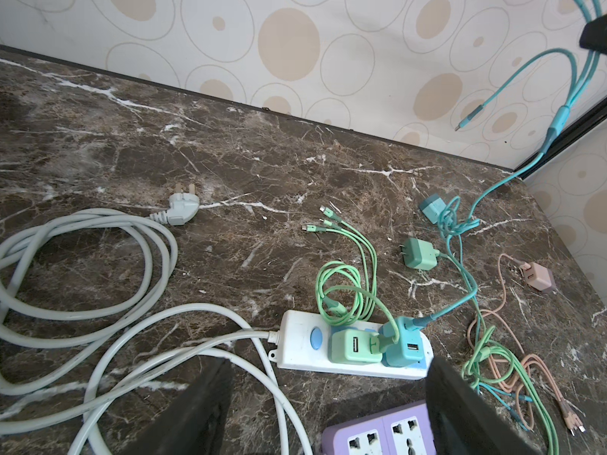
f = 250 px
Would sliding the white power strip leftward in the image start closing the horizontal gap to the teal plug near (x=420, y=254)? Answer: No.
Interpolating halfway from the teal plug toward the white power strip, is the new point to the right or left of where you started? Answer: Left.
Stretching a string straight from the camera to each, which of the teal plug or the white power strip needs more string? Answer: The teal plug.
If you ran a tape measure from the lens to each object, which of the white power strip or the teal plug would give the larger reading? Answer: The teal plug.
